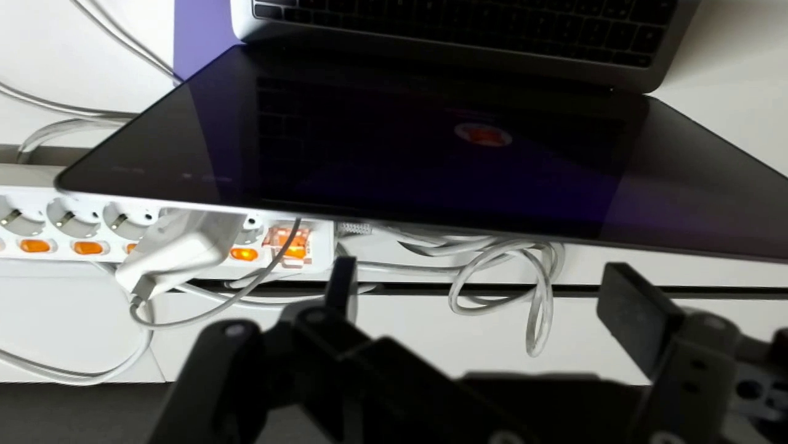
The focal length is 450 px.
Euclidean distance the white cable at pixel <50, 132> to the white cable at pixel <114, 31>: 4.1 inches.
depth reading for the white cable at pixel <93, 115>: 13.6 inches.
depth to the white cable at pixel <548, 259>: 16.2 inches.
